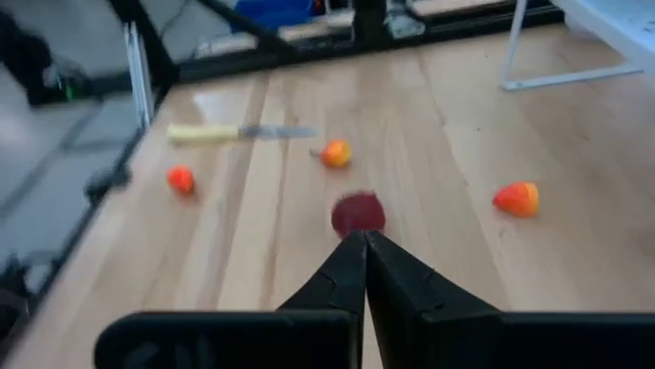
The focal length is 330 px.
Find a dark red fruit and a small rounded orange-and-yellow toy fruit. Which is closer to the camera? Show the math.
Dark red fruit: pixel (358, 211), depth: about 27.8 cm
Small rounded orange-and-yellow toy fruit: pixel (335, 155), depth: about 36.0 cm
Comparison: 27.8 < 36.0
Closer to the camera: dark red fruit
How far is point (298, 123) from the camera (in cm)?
44.3
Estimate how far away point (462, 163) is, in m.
0.344
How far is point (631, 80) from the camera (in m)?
0.386
